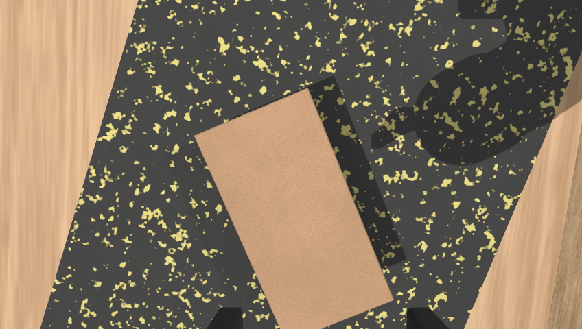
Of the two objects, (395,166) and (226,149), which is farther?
(395,166)

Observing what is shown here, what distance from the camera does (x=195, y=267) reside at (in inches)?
16.57

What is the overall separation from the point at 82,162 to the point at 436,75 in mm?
327

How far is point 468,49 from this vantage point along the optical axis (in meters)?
0.40

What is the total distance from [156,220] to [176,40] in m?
0.16

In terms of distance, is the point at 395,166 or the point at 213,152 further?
the point at 395,166

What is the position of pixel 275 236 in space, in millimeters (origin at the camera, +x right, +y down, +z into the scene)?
(-12, 55, 344)

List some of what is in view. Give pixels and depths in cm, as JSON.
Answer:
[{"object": "box", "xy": [295, 214], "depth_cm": 34.2}]

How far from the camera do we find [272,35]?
39.4 cm

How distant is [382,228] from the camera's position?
16.44 inches

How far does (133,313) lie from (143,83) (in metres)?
0.22

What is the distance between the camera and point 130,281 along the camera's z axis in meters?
0.42

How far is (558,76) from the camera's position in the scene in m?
0.40

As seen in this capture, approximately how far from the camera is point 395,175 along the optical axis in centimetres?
41.1

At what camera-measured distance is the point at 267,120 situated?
0.33 meters

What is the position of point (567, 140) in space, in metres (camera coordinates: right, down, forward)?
(0.252, -0.022, 0.409)

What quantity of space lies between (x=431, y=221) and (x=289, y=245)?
0.15m
